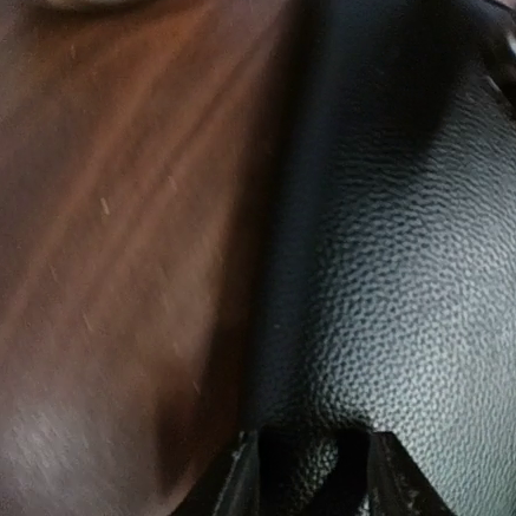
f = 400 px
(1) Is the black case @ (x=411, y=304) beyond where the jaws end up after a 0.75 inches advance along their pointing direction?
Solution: Yep.
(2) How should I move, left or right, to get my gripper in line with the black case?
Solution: Going by the photo, right.
